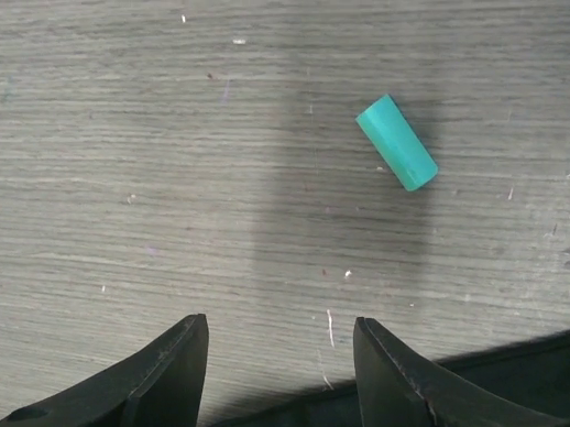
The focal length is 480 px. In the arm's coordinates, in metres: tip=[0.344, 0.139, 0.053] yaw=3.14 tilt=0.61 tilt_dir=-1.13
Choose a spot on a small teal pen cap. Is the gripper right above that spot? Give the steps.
Small teal pen cap: at (381, 121)
Where the gripper would land: (309, 283)
Gap right in the image ≈ 0.025 m
Gap up in the image ≈ 0.061 m
Image right, in the arm's axes = (cos(yaw), sin(yaw)) = (cos(3.14), sin(3.14)) = (-1.000, 0.002)
Image up, in the arm's axes = (-sin(yaw), cos(yaw)) = (-0.002, -1.000)
Move = gap right × image right + gap up × image up = 0.025 × (-1.000, 0.002) + 0.061 × (-0.002, -1.000) = (-0.025, -0.061) m
Goal = tip + move = (0.344, 0.139) + (-0.025, -0.061) = (0.319, 0.078) m
Length of the move = √((-0.025)² + (-0.061)²) = 0.066 m
Lined up (within 0.02 m)? 0.066 ≥ 0.02, so no
